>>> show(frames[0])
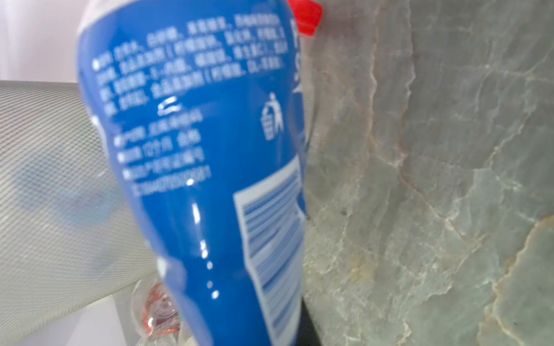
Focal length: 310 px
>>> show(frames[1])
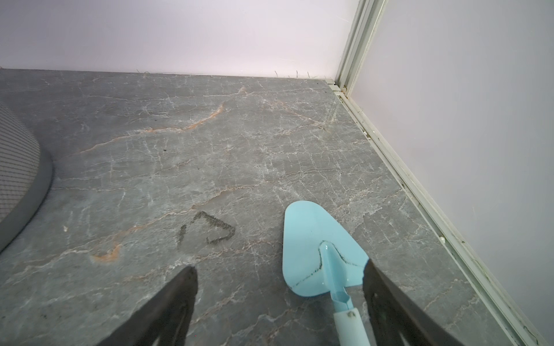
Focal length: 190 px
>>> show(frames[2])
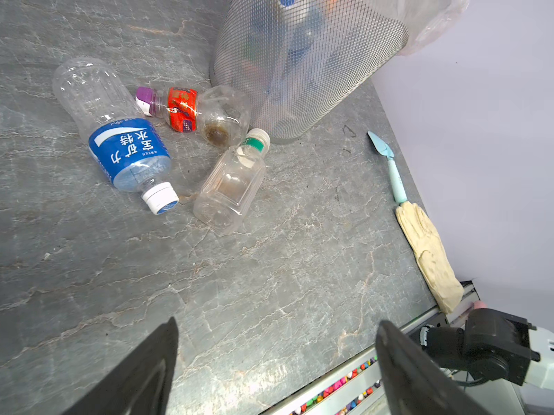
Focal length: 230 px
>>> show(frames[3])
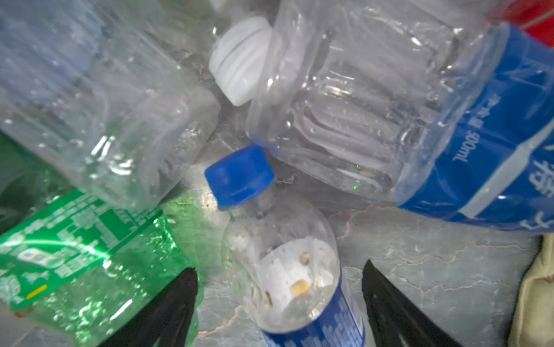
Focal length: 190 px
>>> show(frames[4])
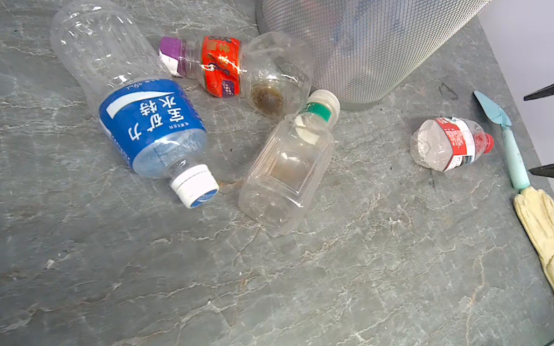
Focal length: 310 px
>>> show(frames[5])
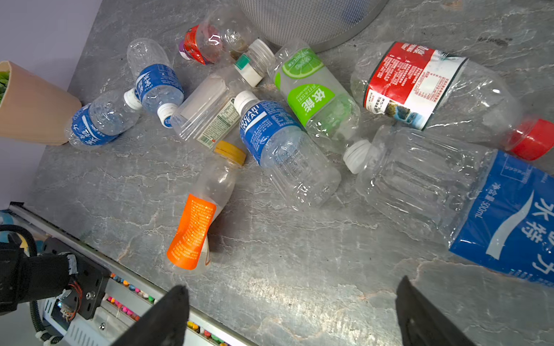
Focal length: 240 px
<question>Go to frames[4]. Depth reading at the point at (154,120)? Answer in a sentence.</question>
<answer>The camera is separated from the point at (154,120) by 25.5 cm.</answer>
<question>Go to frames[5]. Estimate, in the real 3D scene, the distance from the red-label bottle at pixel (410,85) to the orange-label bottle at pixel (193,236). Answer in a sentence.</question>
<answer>Measured point to point, the red-label bottle at pixel (410,85) and the orange-label bottle at pixel (193,236) are 27.0 cm apart.</answer>
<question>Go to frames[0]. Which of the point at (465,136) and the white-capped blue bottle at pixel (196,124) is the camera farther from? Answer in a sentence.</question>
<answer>Between the point at (465,136) and the white-capped blue bottle at pixel (196,124), the greater distance from the camera belongs to the point at (465,136).</answer>
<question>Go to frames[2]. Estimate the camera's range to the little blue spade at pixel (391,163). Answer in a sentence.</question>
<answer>The distance from the camera to the little blue spade at pixel (391,163) comes out to 59.5 cm.</answer>
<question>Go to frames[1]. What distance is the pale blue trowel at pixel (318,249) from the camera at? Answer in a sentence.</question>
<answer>Seen from the camera, the pale blue trowel at pixel (318,249) lies at a depth of 15.9 cm.</answer>
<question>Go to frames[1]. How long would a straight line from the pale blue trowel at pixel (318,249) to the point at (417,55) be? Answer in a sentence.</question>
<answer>Measured in 3D, the distance from the pale blue trowel at pixel (318,249) to the point at (417,55) is 32.1 cm.</answer>
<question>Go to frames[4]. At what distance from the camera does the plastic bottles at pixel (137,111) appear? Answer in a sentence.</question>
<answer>The distance between the lens and the plastic bottles at pixel (137,111) is 25.6 cm.</answer>
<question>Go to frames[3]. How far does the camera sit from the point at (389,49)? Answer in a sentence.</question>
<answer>From the lens, the point at (389,49) is about 7.3 cm away.</answer>
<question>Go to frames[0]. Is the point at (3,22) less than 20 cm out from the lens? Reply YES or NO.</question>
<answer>NO</answer>
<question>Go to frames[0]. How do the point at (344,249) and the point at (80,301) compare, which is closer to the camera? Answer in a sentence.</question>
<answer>Comparing the point at (344,249) with the point at (80,301), the nearer to the camera is the point at (344,249).</answer>
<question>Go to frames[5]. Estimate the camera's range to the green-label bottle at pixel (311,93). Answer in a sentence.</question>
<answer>Measured from the camera, the green-label bottle at pixel (311,93) is 25.2 cm away.</answer>
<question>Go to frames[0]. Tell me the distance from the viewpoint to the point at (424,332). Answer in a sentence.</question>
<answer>The range from the camera to the point at (424,332) is 19.1 cm.</answer>
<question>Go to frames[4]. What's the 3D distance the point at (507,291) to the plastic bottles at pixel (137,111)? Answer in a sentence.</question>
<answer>The direct distance between the point at (507,291) and the plastic bottles at pixel (137,111) works out to 49.7 cm.</answer>
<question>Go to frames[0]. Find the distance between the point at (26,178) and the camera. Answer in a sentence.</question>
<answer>Measured from the camera, the point at (26,178) is 22.6 cm away.</answer>
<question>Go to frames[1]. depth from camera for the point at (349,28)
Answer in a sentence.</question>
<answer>The distance from the camera to the point at (349,28) is 40.4 cm.</answer>
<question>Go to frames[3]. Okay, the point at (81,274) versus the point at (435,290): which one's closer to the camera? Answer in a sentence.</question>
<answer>When the point at (81,274) and the point at (435,290) are compared by distance to the camera, the closer is the point at (81,274).</answer>
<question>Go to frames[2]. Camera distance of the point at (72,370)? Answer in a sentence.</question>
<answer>Seen from the camera, the point at (72,370) lies at a depth of 19.8 cm.</answer>
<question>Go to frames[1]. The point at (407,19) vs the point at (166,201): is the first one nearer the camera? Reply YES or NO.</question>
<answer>NO</answer>
